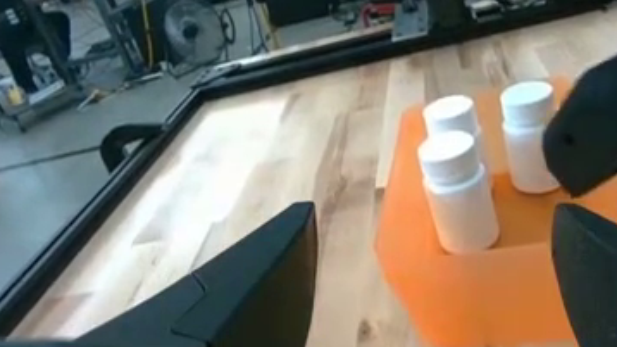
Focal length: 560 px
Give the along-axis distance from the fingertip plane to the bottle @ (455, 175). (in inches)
8.2

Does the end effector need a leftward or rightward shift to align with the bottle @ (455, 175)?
right

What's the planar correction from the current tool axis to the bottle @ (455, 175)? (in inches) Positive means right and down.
1.2, 3.3

